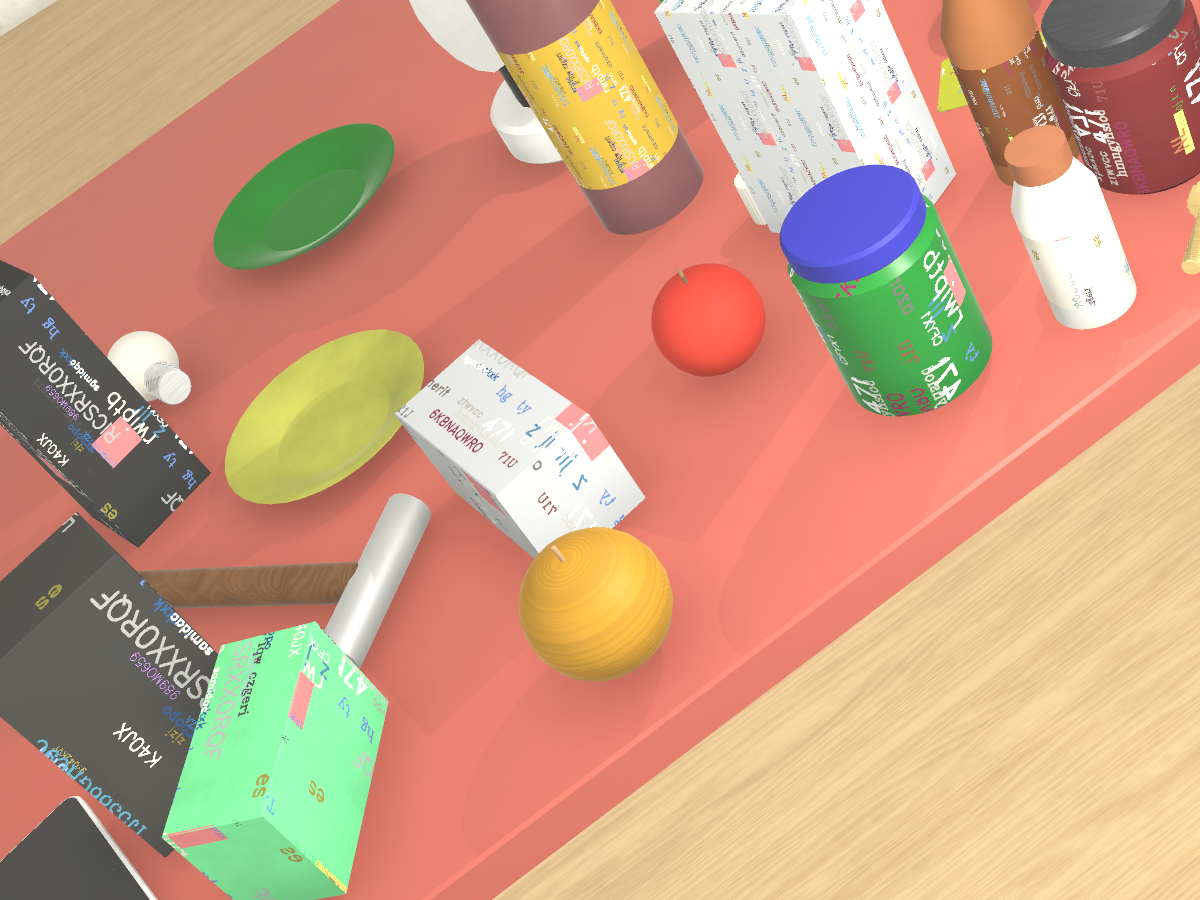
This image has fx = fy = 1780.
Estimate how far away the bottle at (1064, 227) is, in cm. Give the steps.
Physical span ≈ 4.3 cm
Edges: (1024, 243), (1107, 210)
Span in the image = √((1107 - 1024)² + (243 - 210)²) = 89 px
Distance = focal length · physical span / span in the image = 1780 · 4.3 / 89 = 86.0 cm
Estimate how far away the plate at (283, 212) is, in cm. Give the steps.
Physical span ≈ 16.3 cm
Edges: (218, 259), (390, 136)
Span in the image = √((390 - 218)² + (259 - 136)²) = 211 px
Distance = focal length · physical span / span in the image = 1780 · 16.3 / 211 = 137.5 cm
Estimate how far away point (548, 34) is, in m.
1.06
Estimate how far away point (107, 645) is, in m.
0.90
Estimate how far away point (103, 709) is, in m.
0.91
